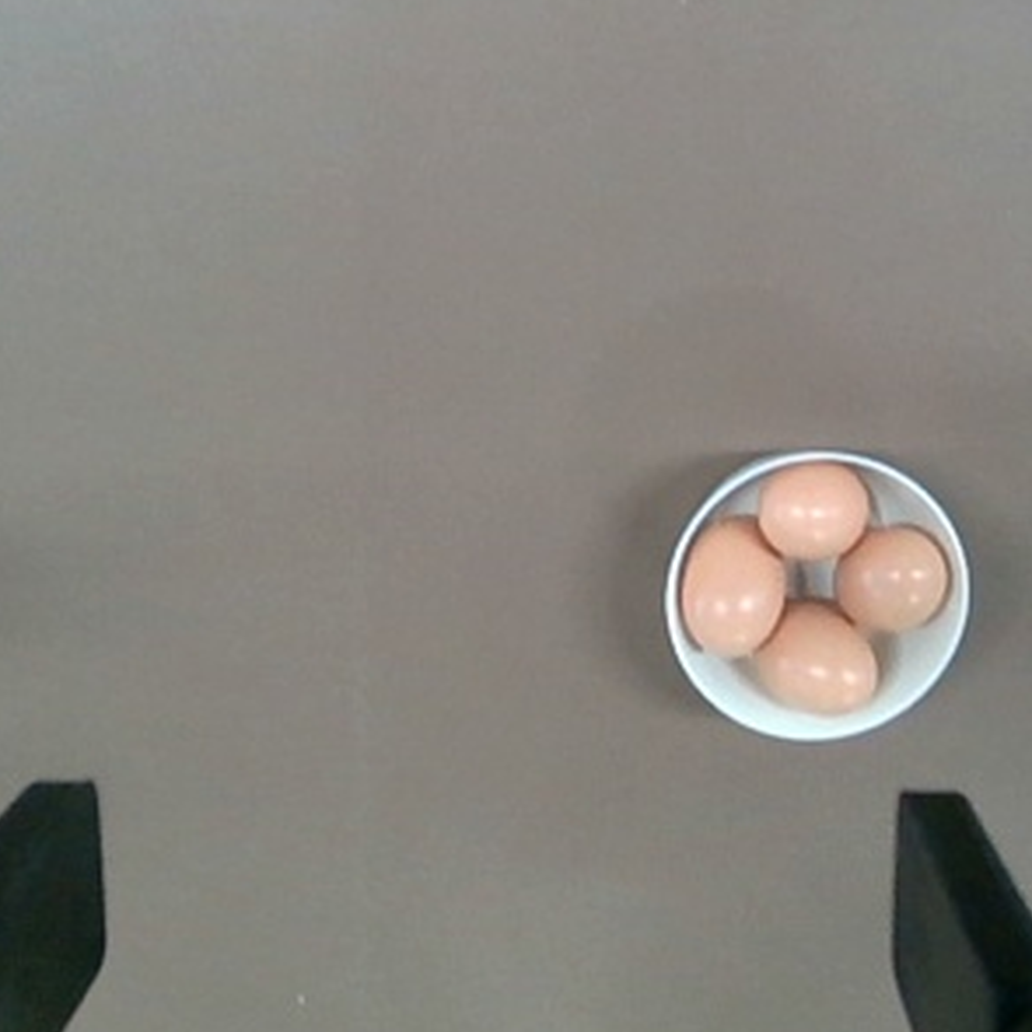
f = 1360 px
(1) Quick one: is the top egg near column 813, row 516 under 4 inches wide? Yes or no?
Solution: Yes
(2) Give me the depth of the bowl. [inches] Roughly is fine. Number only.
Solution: 22
